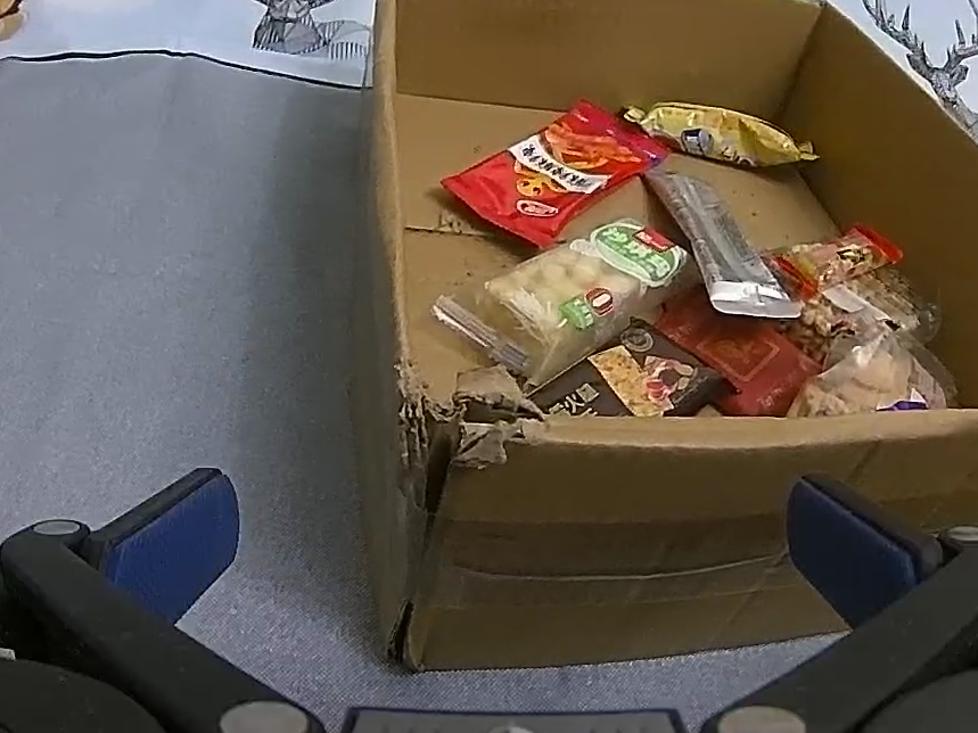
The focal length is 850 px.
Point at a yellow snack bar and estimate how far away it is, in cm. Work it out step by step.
Pixel: (709, 132)
Edge pixels: (625, 116), (814, 152)
Size in pixels = √((814 − 625)² + (152 − 116)²) = 192 px
Actual size ≈ 11.6 cm
Depth = focal length × actual size / size in pixels = 850 × 11.6 / 192 = 51.4 cm
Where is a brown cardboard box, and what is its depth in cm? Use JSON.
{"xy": [519, 538], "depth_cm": 20.7}
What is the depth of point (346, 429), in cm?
33.3
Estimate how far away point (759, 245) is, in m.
0.442
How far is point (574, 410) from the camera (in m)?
0.308
